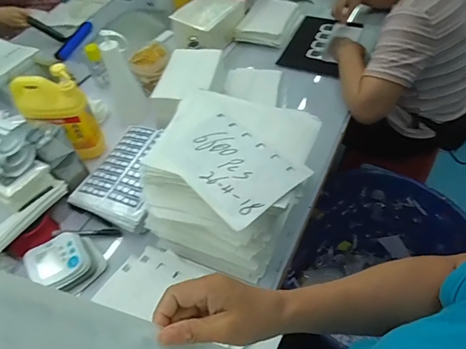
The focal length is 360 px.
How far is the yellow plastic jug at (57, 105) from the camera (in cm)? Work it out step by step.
Edge pixels: (31, 75), (89, 159)
Real size ~ 24.0 cm
Size in pixels = sqrt((89 - 31)**2 + (159 - 75)**2) = 102 px
Depth = focal length * real size / size in pixels = 360 * 24.0 / 102 = 84.7 cm
